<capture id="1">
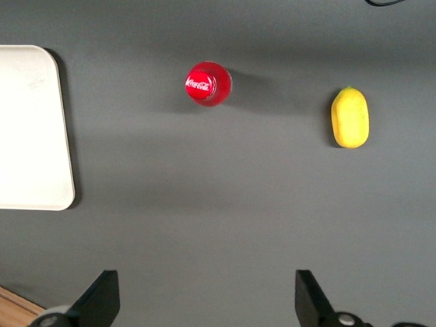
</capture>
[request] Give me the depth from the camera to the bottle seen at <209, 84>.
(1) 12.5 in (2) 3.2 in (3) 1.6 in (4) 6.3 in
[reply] (1)
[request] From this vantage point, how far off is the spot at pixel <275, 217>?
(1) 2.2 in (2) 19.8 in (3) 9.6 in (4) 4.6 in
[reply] (2)
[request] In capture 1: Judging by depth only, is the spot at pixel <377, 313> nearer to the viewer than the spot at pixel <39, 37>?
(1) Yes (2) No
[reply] (2)
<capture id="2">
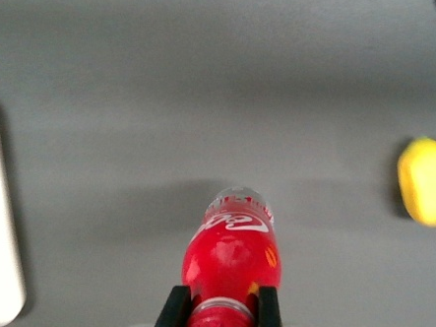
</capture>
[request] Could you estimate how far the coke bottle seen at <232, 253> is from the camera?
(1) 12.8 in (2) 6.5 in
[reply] (2)
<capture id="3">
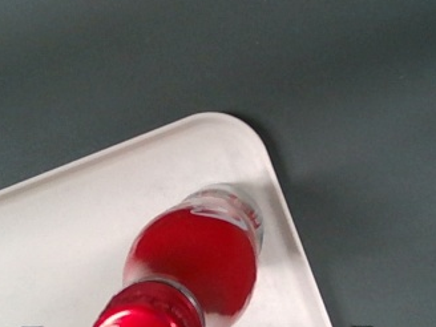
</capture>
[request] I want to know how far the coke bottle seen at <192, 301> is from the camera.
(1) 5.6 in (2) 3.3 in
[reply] (1)
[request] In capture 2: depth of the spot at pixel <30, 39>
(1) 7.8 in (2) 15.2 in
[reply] (2)
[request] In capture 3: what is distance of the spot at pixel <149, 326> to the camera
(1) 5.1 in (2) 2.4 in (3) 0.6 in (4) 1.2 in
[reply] (1)
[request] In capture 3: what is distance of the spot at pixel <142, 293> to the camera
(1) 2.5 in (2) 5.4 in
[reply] (2)
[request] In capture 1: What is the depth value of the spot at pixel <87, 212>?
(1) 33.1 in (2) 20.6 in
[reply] (2)
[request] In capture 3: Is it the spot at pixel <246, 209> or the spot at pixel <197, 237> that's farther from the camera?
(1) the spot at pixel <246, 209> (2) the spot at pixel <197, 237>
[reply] (1)
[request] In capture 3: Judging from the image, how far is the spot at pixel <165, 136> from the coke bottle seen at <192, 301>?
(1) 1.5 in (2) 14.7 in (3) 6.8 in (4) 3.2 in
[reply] (3)
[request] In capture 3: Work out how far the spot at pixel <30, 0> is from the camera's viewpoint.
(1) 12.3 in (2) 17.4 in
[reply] (1)
